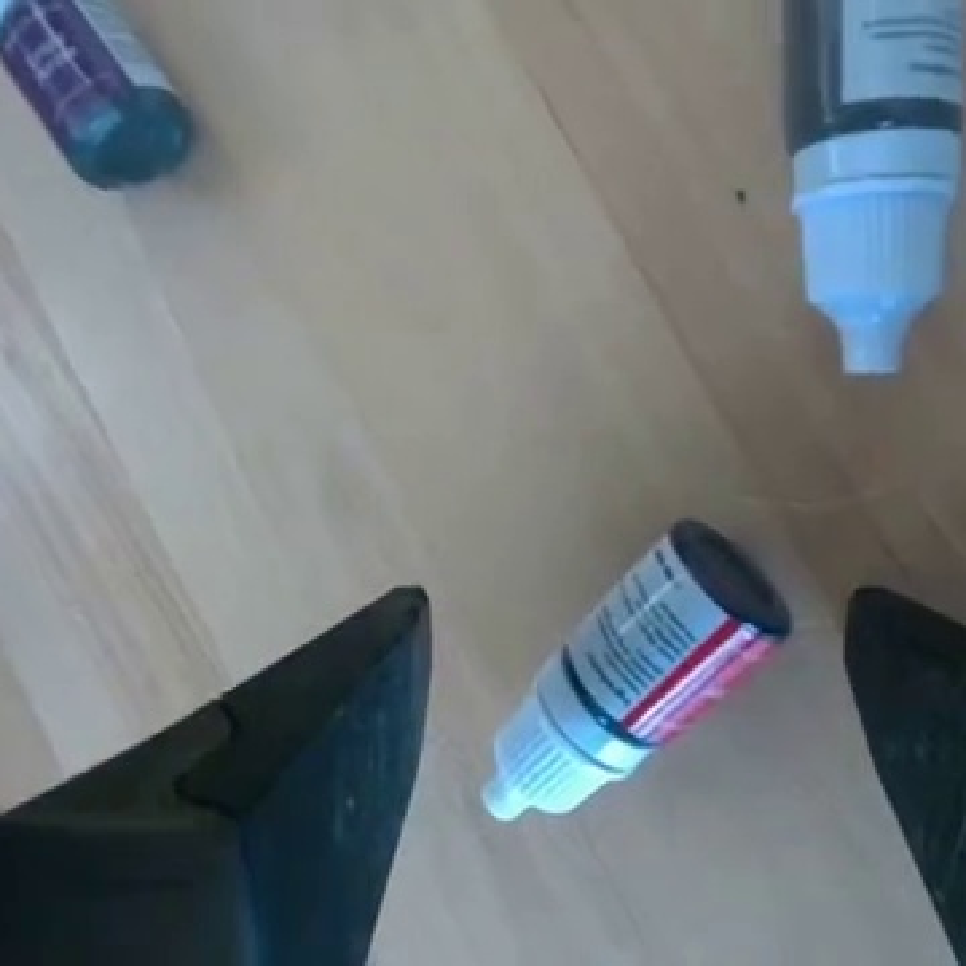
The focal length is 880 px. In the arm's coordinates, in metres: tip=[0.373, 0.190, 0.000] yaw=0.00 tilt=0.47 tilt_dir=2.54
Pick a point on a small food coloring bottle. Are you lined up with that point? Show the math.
Small food coloring bottle: pixel (639, 674)
Spot straight below the gripper: (662, 629)
Error right in the picture ≈ 0.000 m
Error up in the picture ≈ -0.003 m
Picture right, in the arm's axes = (cos(yaw), sin(yaw)) = (cos(0.00), sin(0.00)) = (1.000, 0.000)
Picture up, in the arm's axes = (-sin(yaw), cos(yaw)) = (0.000, 1.000)
Move = error right · picture right + error up · picture up = 0.000 · (1.000, 0.000) + (-0.003) · (0.000, 1.000) = (0.000, -0.003) m
Target = tip + move = (0.373, 0.190) + (0.000, -0.003) = (0.373, 0.187) m
Length of the move = √(0.000² + (-0.003)²) = 0.003 m
Lined up (within 0.02 m)? 0.003 < 0.02, so yes
